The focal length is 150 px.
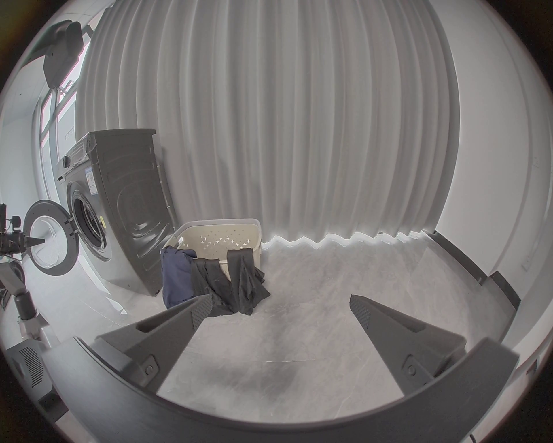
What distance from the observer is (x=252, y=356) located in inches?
17.59

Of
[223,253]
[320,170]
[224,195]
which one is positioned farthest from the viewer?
[224,195]

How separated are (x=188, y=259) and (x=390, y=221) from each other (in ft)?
4.490

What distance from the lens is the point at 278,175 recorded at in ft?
2.970

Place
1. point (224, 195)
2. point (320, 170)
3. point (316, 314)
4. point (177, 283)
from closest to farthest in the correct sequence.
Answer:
point (177, 283), point (316, 314), point (320, 170), point (224, 195)

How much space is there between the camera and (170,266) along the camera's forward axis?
1.428 feet

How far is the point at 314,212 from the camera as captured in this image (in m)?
1.010

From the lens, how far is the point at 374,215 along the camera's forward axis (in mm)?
1016

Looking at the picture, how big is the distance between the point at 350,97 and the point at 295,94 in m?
0.353

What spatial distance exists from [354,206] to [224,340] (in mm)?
1065

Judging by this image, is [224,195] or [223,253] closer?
[223,253]

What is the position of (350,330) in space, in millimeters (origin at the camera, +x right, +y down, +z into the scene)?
(318, 473, 516)

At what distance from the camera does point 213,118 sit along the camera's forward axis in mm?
773

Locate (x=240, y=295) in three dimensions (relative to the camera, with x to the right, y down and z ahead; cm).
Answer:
(-13.0, 26.2, 49.1)

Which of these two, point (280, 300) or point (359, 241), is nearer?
point (280, 300)

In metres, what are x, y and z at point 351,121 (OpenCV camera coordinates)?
(0.460, -0.608, 0.759)

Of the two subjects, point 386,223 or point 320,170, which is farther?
point 386,223

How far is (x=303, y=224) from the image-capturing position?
106.0 centimetres

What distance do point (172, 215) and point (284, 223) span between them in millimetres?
759

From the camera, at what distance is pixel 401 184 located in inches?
35.31

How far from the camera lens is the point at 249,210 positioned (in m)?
0.991

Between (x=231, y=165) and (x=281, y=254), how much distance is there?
65.4 cm

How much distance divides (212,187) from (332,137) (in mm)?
814
